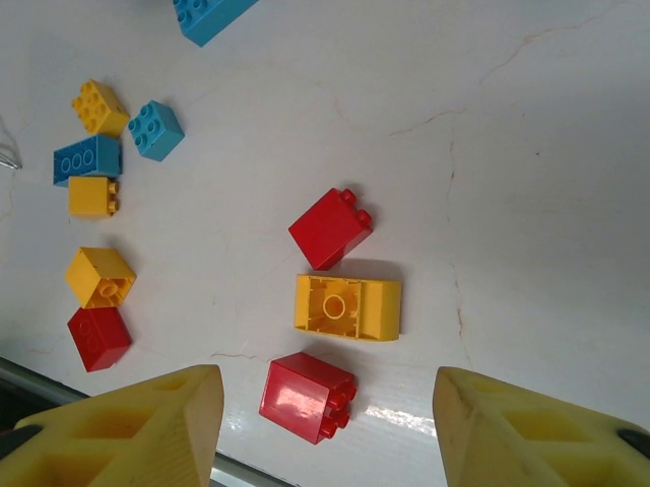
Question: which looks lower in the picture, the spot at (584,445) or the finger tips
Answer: In the picture, the spot at (584,445) appears lower than the finger tips.

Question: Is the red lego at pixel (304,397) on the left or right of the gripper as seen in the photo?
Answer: It's left for the red lego at pixel (304,397).

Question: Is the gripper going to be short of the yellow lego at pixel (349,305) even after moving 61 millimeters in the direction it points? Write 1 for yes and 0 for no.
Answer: 1

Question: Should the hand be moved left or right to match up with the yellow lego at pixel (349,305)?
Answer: For the yellow lego at pixel (349,305), it's right.

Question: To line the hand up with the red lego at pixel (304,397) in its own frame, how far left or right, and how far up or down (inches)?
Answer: To center the red lego at pixel (304,397) on the tool axis, the gripper moves 0.5 inches left and 3.7 inches down.

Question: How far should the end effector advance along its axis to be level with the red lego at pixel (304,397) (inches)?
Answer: Estimated 3.2 inches.

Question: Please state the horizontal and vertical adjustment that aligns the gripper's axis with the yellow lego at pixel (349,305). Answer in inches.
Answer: The gripper should go 0.5 inches right and 2.1 inches down.

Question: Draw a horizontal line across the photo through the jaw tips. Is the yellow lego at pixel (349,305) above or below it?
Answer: The yellow lego at pixel (349,305) appears above the jaw tips in the photo.

